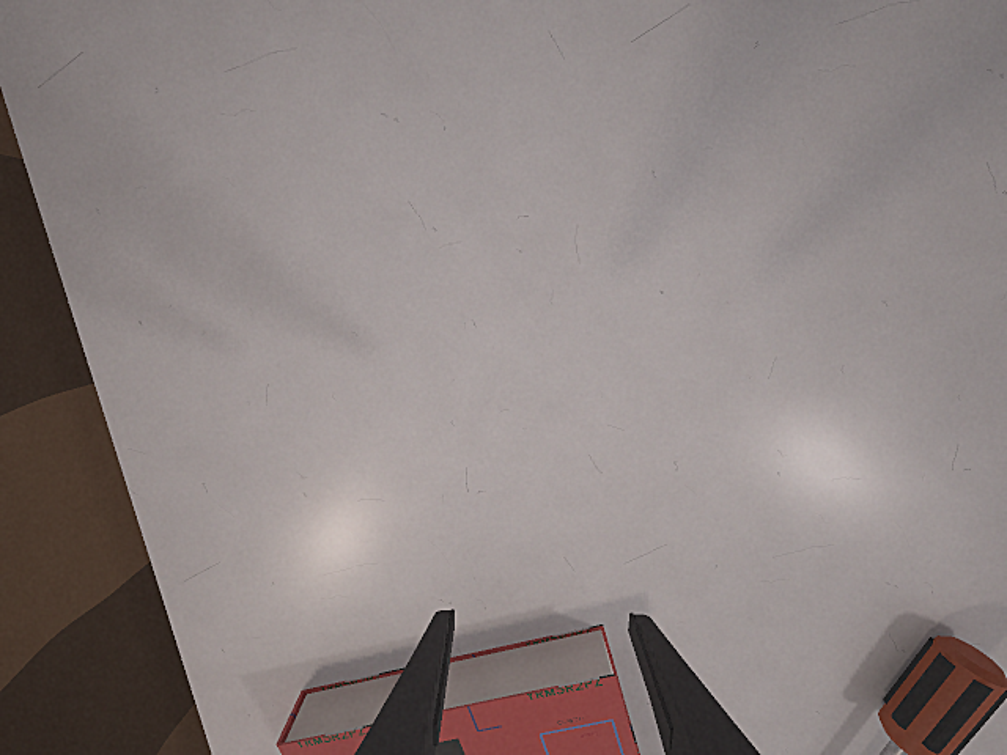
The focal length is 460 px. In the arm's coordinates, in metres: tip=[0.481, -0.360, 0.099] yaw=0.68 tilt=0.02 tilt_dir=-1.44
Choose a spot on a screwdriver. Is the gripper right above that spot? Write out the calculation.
Screwdriver: at (941, 699)
Spot straight below the gripper: (528, 459)
Gap right in the image ≈ 0.180 m
Gap up in the image ≈ -0.098 m
Image right, in the arm's axes = (cos(yaw), sin(yaw)) = (cos(0.68), sin(0.68)) = (0.778, 0.629)
Image up, in the arm's axes = (-sin(yaw), cos(yaw)) = (-0.629, 0.778)
Move = gap right × image right + gap up × image up = 0.180 × (0.778, 0.629) + (-0.098) × (-0.629, 0.778) = (0.202, 0.037) m
Goal = tip + move = (0.481, -0.360) + (0.202, 0.037) = (0.683, -0.323) m
Distance to move = √(0.202² + 0.037²) = 0.205 m
Lined up (within 0.02 m)? 0.205 ≥ 0.02, so no
